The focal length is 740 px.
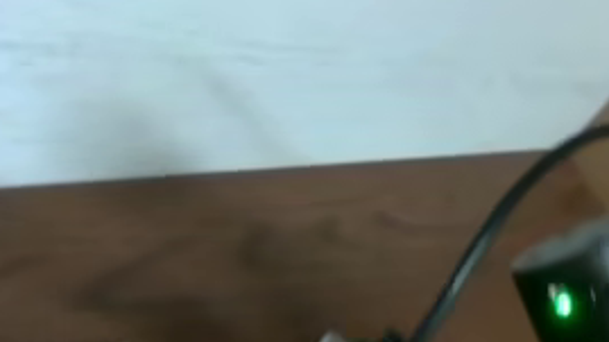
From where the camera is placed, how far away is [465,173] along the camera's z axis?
87.6cm

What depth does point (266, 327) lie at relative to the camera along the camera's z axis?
0.617 meters

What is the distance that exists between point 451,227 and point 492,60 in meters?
0.189

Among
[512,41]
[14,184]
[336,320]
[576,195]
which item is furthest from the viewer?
[576,195]

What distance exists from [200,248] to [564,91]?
19.39 inches

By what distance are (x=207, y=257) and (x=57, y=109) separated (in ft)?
0.544

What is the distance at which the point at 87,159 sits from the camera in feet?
2.035

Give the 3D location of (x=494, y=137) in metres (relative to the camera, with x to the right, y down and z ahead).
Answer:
(0.236, -0.042, 0.890)

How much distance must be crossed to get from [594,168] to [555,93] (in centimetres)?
17.0

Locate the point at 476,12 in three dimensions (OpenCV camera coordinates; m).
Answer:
(0.159, -0.147, 0.667)

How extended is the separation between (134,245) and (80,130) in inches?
3.89

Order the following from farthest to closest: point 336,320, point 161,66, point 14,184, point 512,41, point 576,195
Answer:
point 576,195 → point 512,41 → point 336,320 → point 14,184 → point 161,66

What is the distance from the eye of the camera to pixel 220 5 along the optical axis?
1.767 feet

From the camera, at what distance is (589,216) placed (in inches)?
36.73

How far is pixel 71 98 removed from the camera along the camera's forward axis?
1.833ft

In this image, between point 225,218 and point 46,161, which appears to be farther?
point 225,218

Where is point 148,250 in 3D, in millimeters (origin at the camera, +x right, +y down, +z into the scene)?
(-119, 63, 620)

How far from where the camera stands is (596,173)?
0.972 metres

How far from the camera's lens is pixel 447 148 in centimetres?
86.5

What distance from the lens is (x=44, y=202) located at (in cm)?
61.3

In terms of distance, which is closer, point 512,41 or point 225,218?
point 225,218

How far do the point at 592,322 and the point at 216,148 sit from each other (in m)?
0.485
